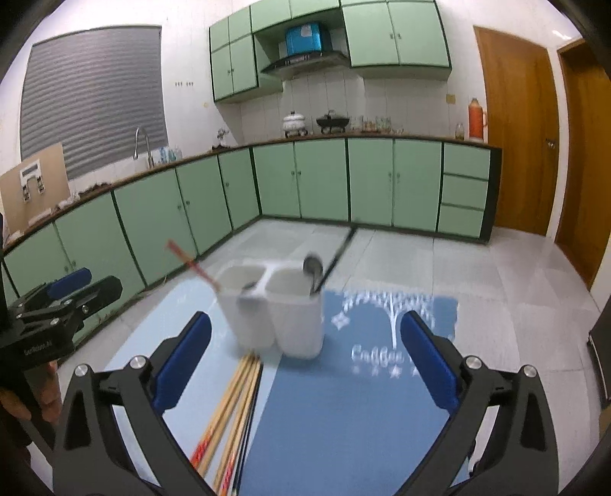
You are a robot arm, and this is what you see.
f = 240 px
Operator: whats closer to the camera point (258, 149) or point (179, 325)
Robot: Point (179, 325) is the nearer one.
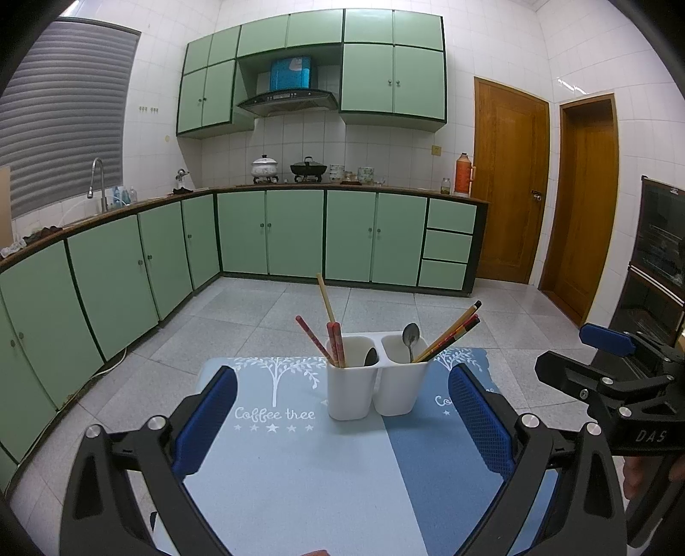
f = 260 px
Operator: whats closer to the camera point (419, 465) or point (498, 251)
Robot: Point (419, 465) is the nearer one.
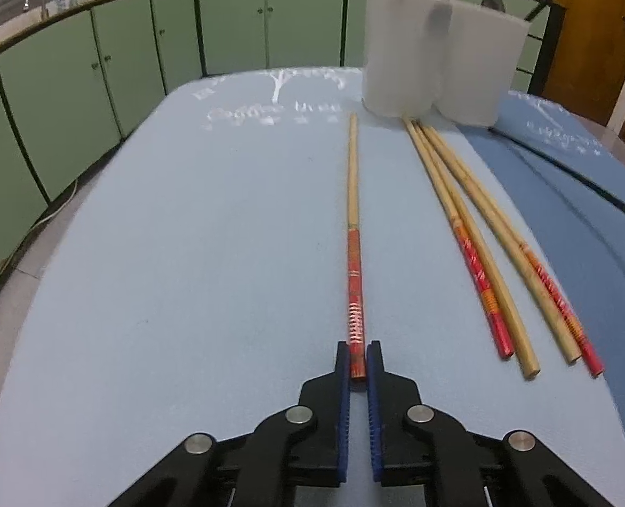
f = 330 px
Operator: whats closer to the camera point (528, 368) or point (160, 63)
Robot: Point (528, 368) is the nearer one.
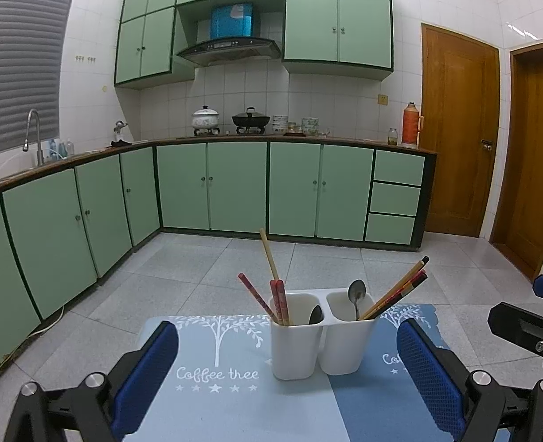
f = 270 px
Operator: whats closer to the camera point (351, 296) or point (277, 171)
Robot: Point (351, 296) is the nearer one.
